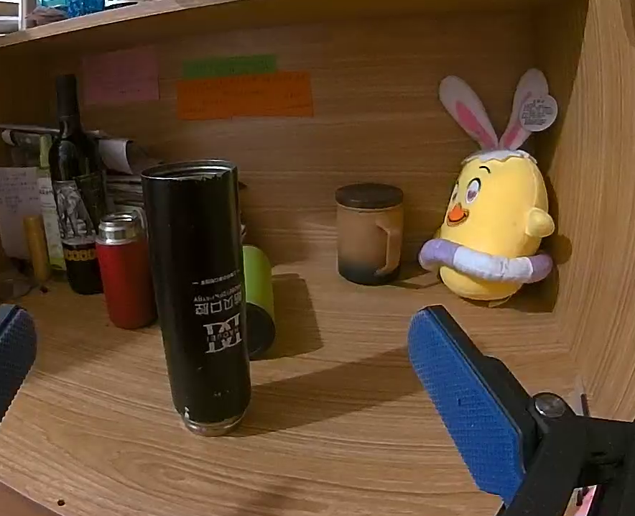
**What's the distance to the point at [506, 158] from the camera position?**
18.7 inches

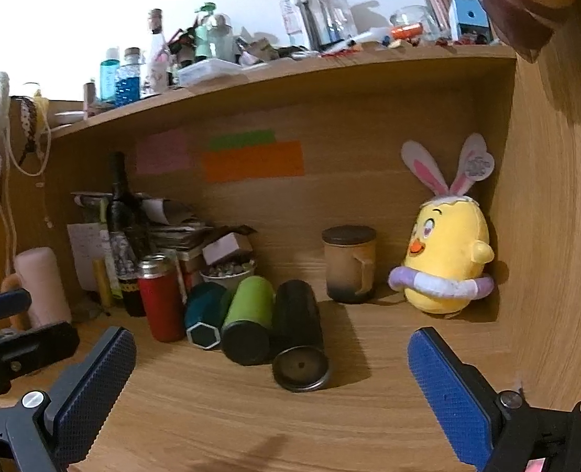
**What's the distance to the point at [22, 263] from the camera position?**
15.7 inches

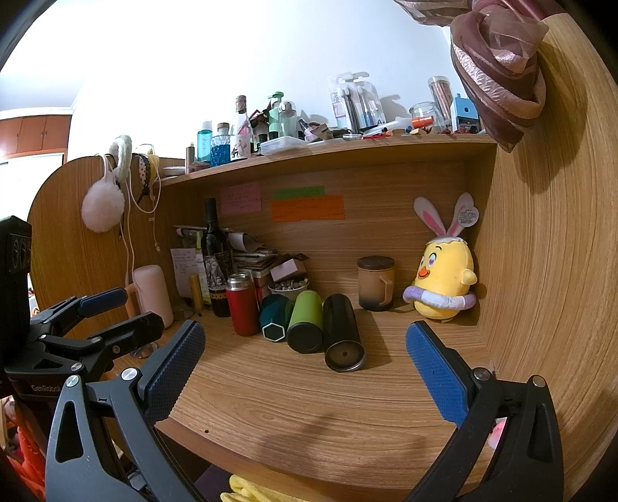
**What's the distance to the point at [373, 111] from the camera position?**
18.8 inches

